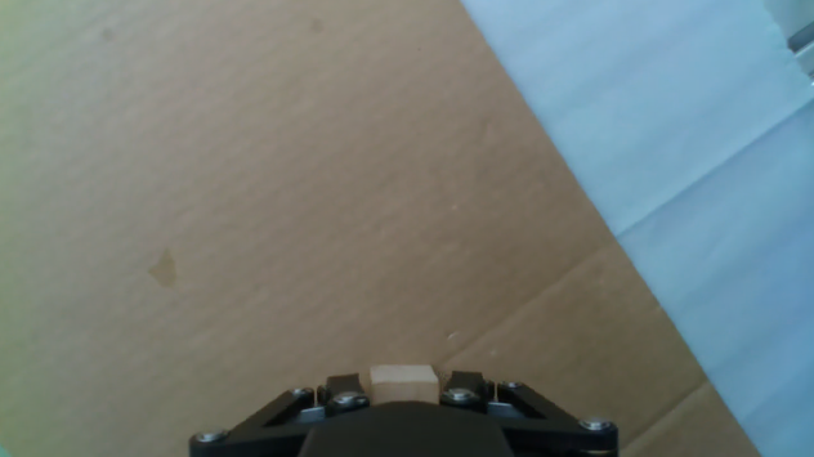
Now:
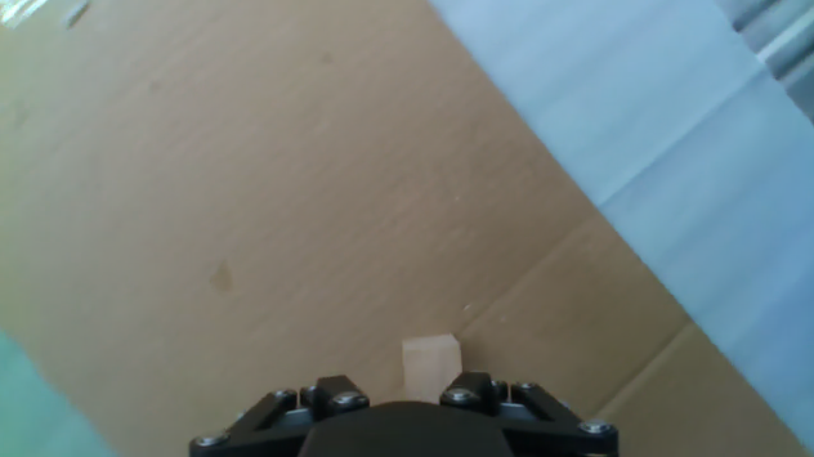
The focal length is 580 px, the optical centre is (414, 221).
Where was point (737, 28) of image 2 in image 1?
[793, 48]
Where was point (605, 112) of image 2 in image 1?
[635, 127]
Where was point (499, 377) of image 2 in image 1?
hidden
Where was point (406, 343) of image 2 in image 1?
[375, 371]
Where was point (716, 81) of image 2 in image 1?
[763, 106]
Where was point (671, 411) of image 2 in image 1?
out of view
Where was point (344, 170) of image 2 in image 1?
[324, 160]
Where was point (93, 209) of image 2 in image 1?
[17, 173]
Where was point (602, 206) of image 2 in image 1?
[620, 235]
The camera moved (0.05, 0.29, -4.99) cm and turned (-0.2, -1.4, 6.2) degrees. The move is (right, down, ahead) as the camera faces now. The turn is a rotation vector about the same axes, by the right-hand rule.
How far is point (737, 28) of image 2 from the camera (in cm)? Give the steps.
In image 1: (793, 48)
Lens distortion: small
Corrected for the turn = (793, 48) rotated by (0.2, 1.4, -6.2) degrees = (792, 2)
Shift in x = 792 - 737 = 55 px
Pixels from centre = 792 - 414 = 378 px
Depth = (focal length * move right - pixels from centre * move ahead) / shift = (580 * 0.05 - 378 * (-4.99)) / 55 = (29 - (-1886.22)) / 55 = 1915.22 / 55 = 34.8 cm
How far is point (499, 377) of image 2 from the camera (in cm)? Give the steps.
In image 1: hidden, so can't triangulate
Estimated depth ~ 32.9 cm
